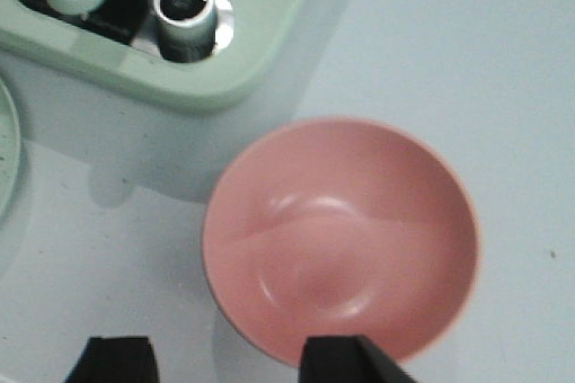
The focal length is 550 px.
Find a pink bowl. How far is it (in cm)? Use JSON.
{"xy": [339, 228], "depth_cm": 32.0}
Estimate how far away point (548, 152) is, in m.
0.34
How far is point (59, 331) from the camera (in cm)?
32.6
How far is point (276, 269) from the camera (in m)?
0.32
